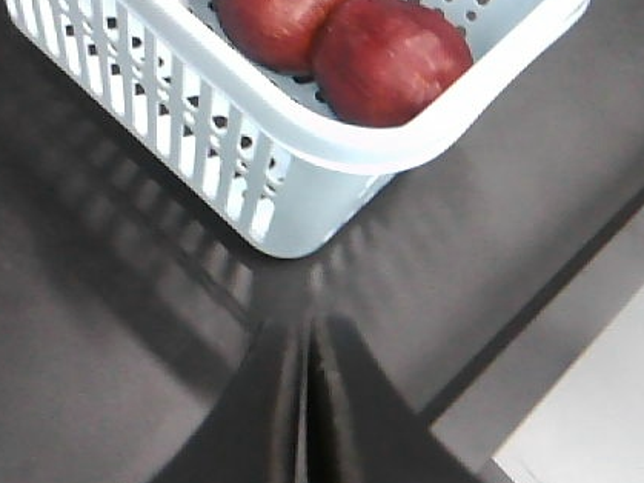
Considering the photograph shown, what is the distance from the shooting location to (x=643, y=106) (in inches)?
19.55

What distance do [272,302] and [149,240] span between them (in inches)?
2.66

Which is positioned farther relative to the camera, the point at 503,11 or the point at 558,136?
the point at 558,136

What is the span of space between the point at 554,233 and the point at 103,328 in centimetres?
25.0

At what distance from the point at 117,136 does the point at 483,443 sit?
233 mm

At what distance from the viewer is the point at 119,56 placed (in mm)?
324

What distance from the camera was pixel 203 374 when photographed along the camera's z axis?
350 mm

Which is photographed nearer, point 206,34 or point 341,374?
point 341,374

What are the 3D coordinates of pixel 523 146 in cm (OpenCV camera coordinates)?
(12.1, -5.7, 45.9)

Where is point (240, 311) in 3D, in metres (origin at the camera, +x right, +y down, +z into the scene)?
(-0.039, 0.034, 0.369)

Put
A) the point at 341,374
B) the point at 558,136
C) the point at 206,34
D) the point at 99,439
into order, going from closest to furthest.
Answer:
the point at 341,374
the point at 206,34
the point at 99,439
the point at 558,136

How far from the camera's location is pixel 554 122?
18.60 inches

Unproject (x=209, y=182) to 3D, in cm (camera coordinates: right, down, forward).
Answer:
(-5.5, -2.8, 36.7)

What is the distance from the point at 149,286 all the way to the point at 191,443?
28.8cm

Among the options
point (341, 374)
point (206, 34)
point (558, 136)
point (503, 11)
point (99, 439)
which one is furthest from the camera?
point (558, 136)

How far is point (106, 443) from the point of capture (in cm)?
32.5

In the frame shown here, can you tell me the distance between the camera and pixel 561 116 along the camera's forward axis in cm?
47.7

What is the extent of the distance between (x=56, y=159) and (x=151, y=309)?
0.094 meters

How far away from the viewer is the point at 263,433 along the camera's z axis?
8.4 cm

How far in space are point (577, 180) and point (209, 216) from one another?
0.727 feet

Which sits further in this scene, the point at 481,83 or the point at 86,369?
the point at 86,369

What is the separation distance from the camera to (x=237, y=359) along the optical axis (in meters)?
0.358

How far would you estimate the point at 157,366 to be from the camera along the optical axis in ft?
1.135
